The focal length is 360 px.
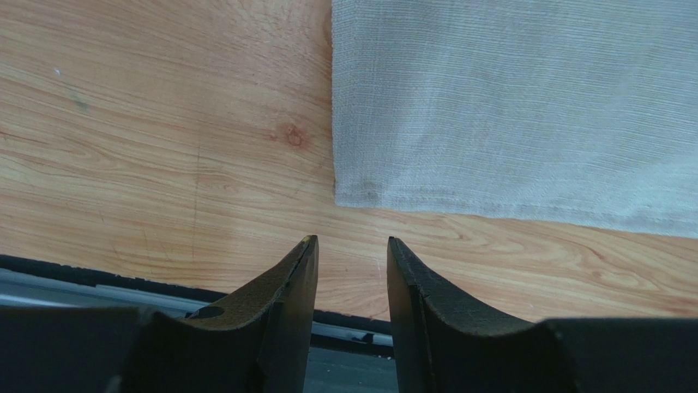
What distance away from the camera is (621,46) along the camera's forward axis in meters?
0.130

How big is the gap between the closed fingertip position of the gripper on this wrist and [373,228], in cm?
3.7

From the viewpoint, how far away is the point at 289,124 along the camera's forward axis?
0.496 feet

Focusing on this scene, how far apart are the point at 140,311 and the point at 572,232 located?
20.2 centimetres

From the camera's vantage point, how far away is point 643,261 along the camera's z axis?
19.5 cm

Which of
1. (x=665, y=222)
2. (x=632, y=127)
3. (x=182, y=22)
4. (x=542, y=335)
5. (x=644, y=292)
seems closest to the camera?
(x=542, y=335)

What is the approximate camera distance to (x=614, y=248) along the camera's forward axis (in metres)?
0.190

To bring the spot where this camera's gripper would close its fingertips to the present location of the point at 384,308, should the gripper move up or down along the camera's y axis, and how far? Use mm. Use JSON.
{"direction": "down", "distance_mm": 49}

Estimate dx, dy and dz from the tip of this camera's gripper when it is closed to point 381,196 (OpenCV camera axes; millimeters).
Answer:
(14, -21, 23)

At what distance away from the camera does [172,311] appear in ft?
0.726

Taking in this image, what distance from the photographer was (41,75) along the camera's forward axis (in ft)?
0.462

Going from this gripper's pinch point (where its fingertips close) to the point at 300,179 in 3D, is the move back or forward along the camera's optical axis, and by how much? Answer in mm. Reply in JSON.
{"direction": "forward", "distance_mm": 19}

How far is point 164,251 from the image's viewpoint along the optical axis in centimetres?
19.7

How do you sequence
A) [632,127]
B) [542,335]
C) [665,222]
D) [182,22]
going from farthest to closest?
[665,222] > [632,127] > [182,22] > [542,335]

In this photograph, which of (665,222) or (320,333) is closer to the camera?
(665,222)

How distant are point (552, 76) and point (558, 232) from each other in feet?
0.281

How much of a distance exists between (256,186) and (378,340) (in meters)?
0.148

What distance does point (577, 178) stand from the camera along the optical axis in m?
0.165

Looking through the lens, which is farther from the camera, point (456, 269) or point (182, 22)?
point (456, 269)

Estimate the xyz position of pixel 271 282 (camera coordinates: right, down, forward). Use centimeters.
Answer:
(-2.2, 2.2, 9.4)

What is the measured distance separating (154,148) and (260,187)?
0.164 feet

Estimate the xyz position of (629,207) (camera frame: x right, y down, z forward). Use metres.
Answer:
(0.137, 0.004, 0.174)

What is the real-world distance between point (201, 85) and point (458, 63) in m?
0.102

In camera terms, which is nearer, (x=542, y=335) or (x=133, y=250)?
(x=542, y=335)

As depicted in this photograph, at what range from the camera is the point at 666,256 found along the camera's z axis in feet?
0.631

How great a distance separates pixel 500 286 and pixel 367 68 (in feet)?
0.492

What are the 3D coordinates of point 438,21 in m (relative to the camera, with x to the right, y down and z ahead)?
(0.030, -0.064, 0.126)
